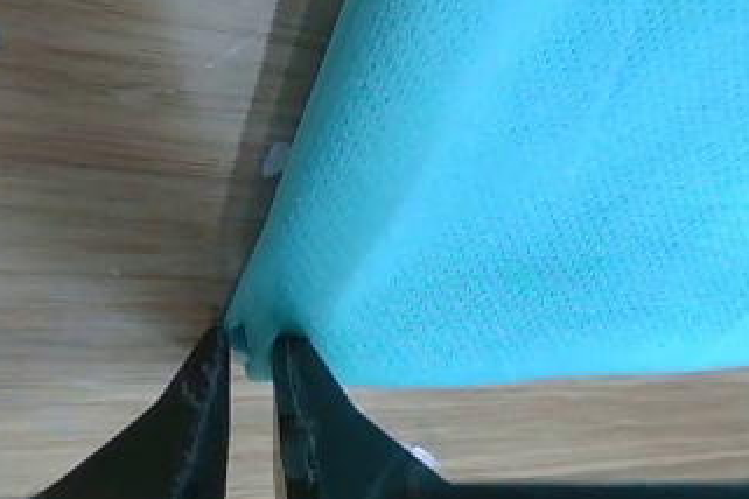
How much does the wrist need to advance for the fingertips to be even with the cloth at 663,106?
22 mm
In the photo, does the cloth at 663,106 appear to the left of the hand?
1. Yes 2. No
2. No
